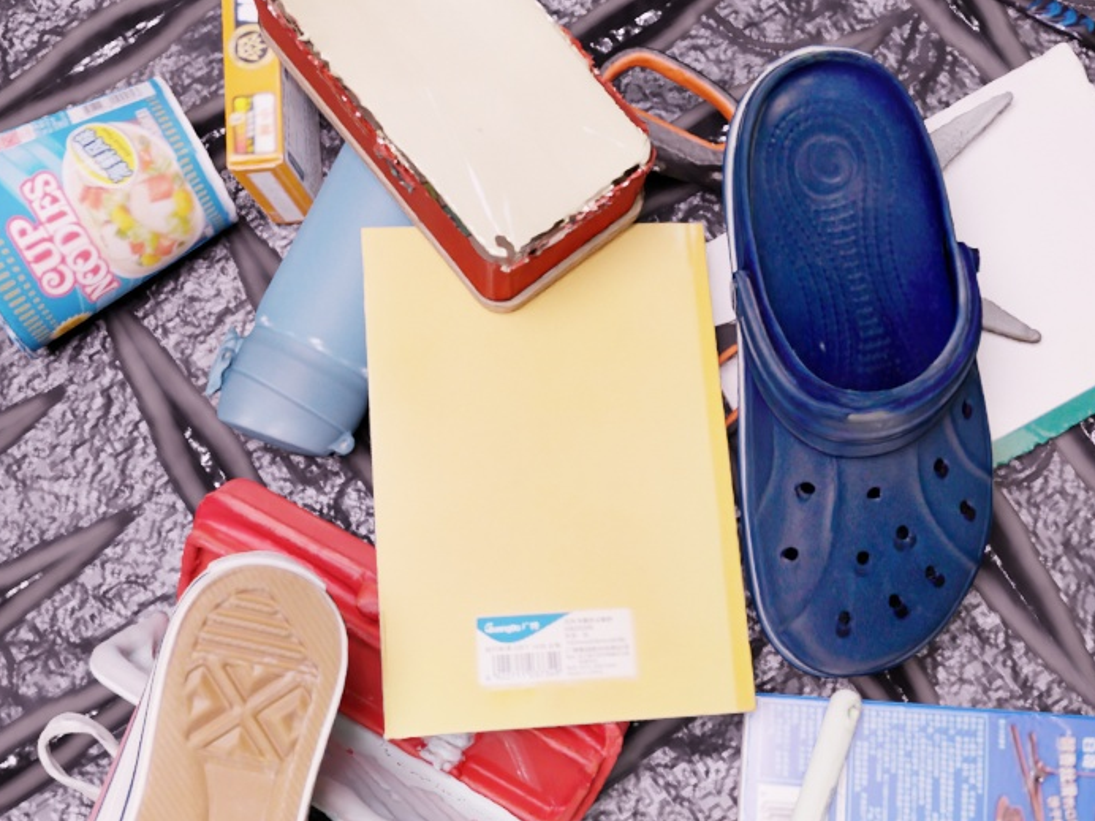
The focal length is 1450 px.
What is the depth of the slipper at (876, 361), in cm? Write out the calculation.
Edge pixels: (837, 47), (877, 672)
Actual span across the line of sight ≈ 24.5 cm
Span in the image = √((877 − 837)² + (672 − 47)²) = 626 px
Distance = focal length × actual span ÷ span in the image = 1450 × 24.5 ÷ 626 = 56.7 cm
